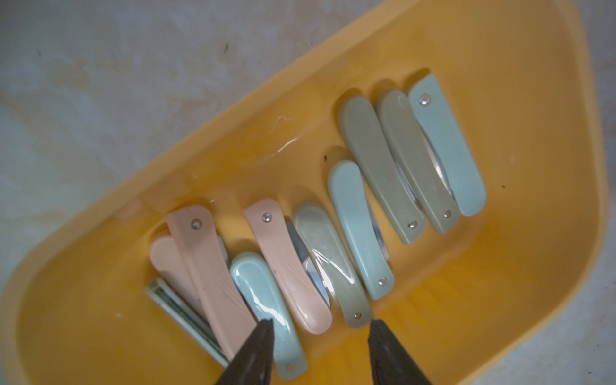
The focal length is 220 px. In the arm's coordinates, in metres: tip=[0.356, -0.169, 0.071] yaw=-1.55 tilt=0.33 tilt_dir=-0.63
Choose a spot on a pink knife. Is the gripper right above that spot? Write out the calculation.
Pink knife: at (293, 276)
Spot straight below the gripper: (298, 269)
Error right in the picture ~ -0.003 m
Error up in the picture ~ -0.004 m
Picture right, in the arm's axes = (cos(yaw), sin(yaw)) = (cos(-1.55), sin(-1.55)) = (0.021, -1.000)
Picture up, in the arm's axes = (-sin(yaw), cos(yaw)) = (1.000, 0.021)
Move = error right * picture right + error up * picture up = -0.003 * (0.021, -1.000) + (-0.004) * (1.000, 0.021) = (-0.004, 0.003) m
New position = tip + move = (0.356, -0.169) + (-0.004, 0.003) = (0.352, -0.166) m
Length of the move = sqrt((-0.004)**2 + 0.003**2) = 0.005 m
Lined up (within 0.02 m)? 0.005 < 0.02, so yes
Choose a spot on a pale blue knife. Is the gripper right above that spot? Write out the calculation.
Pale blue knife: at (266, 307)
Spot straight below the gripper: (298, 269)
Error right in the picture ~ -0.020 m
Error up in the picture ~ -0.021 m
Picture right, in the arm's axes = (cos(yaw), sin(yaw)) = (cos(-1.55), sin(-1.55)) = (0.021, -1.000)
Picture up, in the arm's axes = (-sin(yaw), cos(yaw)) = (1.000, 0.021)
Move = error right * picture right + error up * picture up = -0.020 * (0.021, -1.000) + (-0.021) * (1.000, 0.021) = (-0.021, 0.020) m
New position = tip + move = (0.356, -0.169) + (-0.021, 0.020) = (0.335, -0.149) m
Length of the move = sqrt((-0.021)**2 + 0.020**2) = 0.029 m
Lined up (within 0.02 m)? 0.029 >= 0.02, so no
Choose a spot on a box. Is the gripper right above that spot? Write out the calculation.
Box: at (500, 66)
Spot straight below the gripper: (298, 269)
Error right in the picture ~ 0.094 m
Error up in the picture ~ 0.107 m
Picture right, in the arm's axes = (cos(yaw), sin(yaw)) = (cos(-1.55), sin(-1.55)) = (0.021, -1.000)
Picture up, in the arm's axes = (-sin(yaw), cos(yaw)) = (1.000, 0.021)
Move = error right * picture right + error up * picture up = 0.094 * (0.021, -1.000) + 0.107 * (1.000, 0.021) = (0.109, -0.092) m
New position = tip + move = (0.356, -0.169) + (0.109, -0.092) = (0.465, -0.261) m
Length of the move = sqrt(0.109**2 + (-0.092)**2) = 0.143 m
Lined up (within 0.02 m)? 0.143 >= 0.02, so no
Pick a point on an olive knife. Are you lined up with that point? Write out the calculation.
Olive knife: at (336, 266)
Spot straight below the gripper: (298, 269)
Error right in the picture ~ 0.024 m
Error up in the picture ~ 0.001 m
Picture right, in the arm's axes = (cos(yaw), sin(yaw)) = (cos(-1.55), sin(-1.55)) = (0.021, -1.000)
Picture up, in the arm's axes = (-sin(yaw), cos(yaw)) = (1.000, 0.021)
Move = error right * picture right + error up * picture up = 0.024 * (0.021, -1.000) + 0.001 * (1.000, 0.021) = (0.002, -0.024) m
New position = tip + move = (0.356, -0.169) + (0.002, -0.024) = (0.358, -0.193) m
Length of the move = sqrt(0.002**2 + (-0.024)**2) = 0.024 m
Lined up (within 0.02 m)? 0.024 >= 0.02, so no
